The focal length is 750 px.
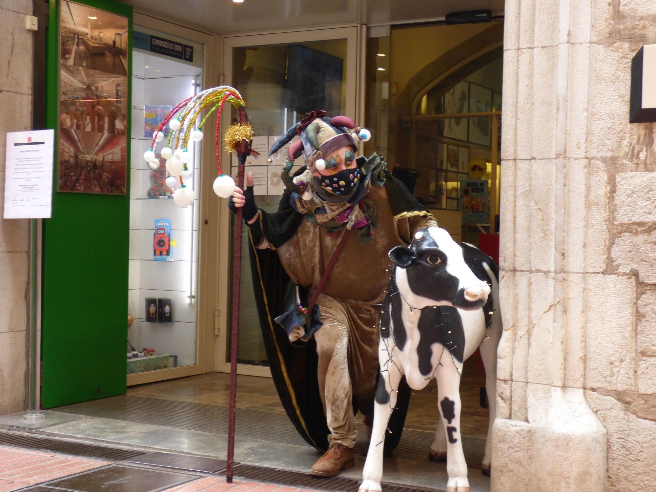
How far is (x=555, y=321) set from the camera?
3.39 m

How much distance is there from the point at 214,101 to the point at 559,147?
68.5 inches

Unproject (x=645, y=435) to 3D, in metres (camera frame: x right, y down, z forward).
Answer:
(1.39, 0.83, 3.29)

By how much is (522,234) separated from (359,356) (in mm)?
1245

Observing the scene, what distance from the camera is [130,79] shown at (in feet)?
20.1

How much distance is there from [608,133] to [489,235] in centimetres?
360

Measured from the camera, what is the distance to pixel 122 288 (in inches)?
240

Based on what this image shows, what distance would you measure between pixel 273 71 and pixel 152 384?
3.09 meters

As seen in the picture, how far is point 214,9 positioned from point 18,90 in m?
1.93

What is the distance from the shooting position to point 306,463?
423cm

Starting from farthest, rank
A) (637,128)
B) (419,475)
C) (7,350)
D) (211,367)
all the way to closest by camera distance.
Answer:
(211,367)
(7,350)
(419,475)
(637,128)

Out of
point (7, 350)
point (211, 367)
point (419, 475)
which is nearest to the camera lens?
point (419, 475)

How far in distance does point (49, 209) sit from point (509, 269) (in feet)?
10.1

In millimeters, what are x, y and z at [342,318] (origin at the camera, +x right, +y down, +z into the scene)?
(81, 399, 4141)

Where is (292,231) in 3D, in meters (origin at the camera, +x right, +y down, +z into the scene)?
(-0.20, -0.08, 4.25)

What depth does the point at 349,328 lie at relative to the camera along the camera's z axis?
13.7 feet

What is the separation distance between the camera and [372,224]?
13.4 feet

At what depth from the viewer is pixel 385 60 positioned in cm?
676

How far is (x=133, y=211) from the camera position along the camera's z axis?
684 centimetres

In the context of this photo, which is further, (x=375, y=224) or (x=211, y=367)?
(x=211, y=367)

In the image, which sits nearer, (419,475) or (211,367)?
(419,475)

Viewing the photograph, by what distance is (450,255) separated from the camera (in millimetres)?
3193

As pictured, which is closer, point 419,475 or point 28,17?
point 419,475
